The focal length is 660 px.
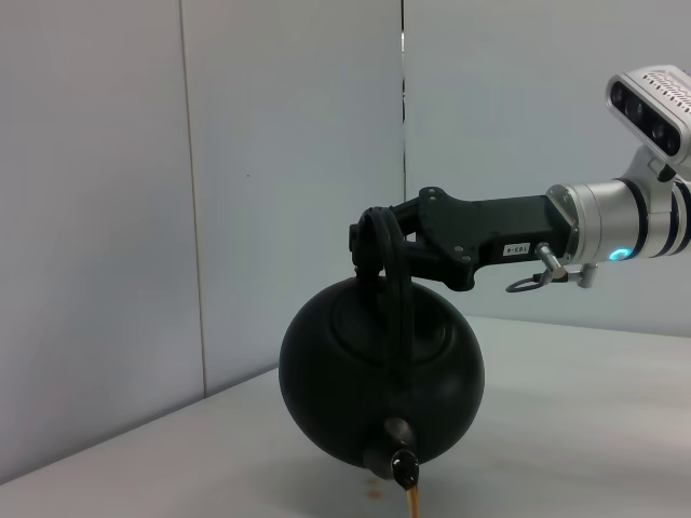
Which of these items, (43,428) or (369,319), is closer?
(369,319)

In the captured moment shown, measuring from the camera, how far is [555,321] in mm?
879

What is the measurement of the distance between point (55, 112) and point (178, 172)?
12.5 cm

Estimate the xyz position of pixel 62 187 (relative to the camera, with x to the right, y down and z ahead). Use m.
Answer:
(-0.213, -0.057, 0.512)

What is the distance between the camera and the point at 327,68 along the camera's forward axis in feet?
2.56

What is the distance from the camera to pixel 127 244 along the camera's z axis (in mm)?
565

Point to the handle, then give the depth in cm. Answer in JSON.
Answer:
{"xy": [391, 284], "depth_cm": 35.7}

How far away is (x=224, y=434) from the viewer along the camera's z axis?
0.55 metres

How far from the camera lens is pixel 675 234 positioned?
16.80 inches

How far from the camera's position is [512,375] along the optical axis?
26.29 inches

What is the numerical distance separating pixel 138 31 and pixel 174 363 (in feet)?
0.97

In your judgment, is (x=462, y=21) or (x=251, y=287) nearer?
(x=251, y=287)

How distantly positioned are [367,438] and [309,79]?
0.50 m

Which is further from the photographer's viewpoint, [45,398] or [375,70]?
[375,70]

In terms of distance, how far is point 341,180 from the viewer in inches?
32.16

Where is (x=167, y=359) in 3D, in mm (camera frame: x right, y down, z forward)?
(-157, 91, 609)

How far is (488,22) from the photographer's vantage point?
86.0 centimetres

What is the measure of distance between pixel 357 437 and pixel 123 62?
1.229 ft
